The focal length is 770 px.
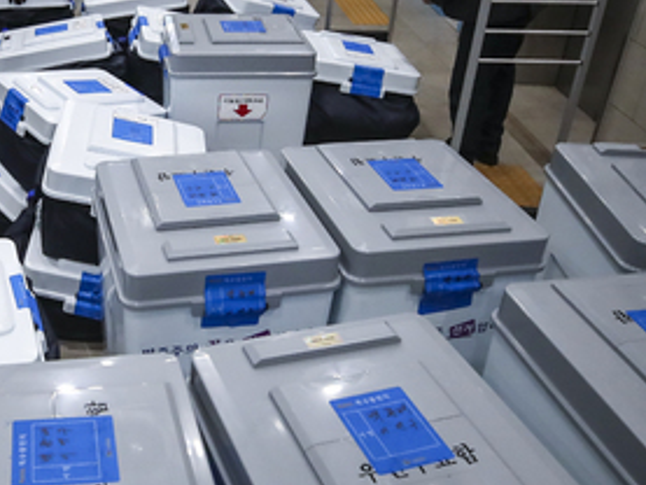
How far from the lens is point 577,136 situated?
442 centimetres

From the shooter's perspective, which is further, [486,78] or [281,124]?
[486,78]

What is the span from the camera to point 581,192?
2110 mm

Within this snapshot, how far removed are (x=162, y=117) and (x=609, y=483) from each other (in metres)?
1.65

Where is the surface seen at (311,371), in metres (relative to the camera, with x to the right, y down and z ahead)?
(-0.03, 0.23, 1.44)

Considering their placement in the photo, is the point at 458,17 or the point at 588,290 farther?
the point at 458,17

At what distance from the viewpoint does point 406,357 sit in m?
1.51

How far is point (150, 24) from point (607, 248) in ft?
6.18

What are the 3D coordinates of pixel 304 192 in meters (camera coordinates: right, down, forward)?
(-0.06, -0.12, 1.94)

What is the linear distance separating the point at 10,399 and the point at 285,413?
1.50 ft

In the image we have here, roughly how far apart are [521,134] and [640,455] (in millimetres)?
3030

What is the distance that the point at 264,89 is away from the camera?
2.70 meters

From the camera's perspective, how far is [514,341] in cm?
165

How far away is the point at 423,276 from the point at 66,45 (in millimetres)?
1845

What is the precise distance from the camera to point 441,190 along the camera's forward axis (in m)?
1.96

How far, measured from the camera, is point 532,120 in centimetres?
448

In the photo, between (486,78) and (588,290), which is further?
(486,78)

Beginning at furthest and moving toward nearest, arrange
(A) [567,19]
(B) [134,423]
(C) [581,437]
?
(A) [567,19], (C) [581,437], (B) [134,423]

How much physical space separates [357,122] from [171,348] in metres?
1.71

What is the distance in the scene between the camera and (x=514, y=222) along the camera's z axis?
1.95 metres

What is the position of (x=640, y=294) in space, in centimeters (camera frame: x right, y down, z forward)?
(60, 9, 177)

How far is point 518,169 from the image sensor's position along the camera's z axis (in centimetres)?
378

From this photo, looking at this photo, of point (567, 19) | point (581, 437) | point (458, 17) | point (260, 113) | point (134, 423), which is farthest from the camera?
point (567, 19)
